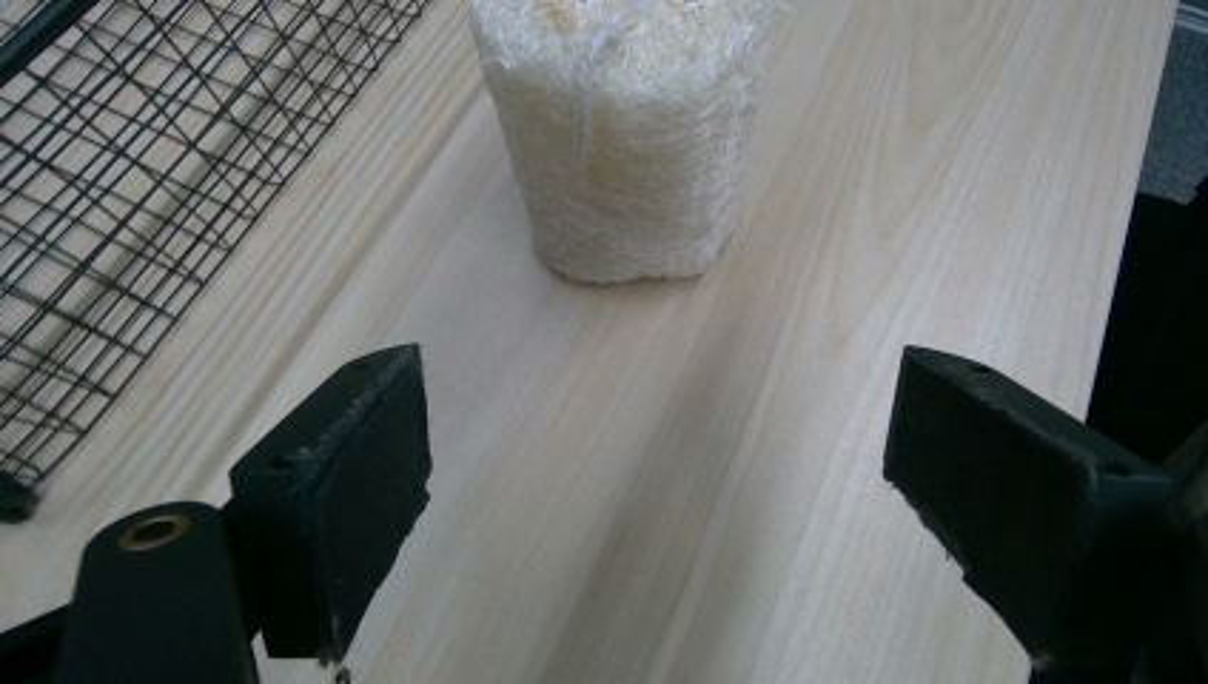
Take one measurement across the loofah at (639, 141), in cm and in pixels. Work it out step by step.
True size ≈ 5.1 cm
Edges: (505, 141), (745, 141)
Apparent size = 745 - 505 = 240 px
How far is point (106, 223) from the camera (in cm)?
19.3
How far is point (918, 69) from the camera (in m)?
0.212
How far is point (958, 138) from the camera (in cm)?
20.1
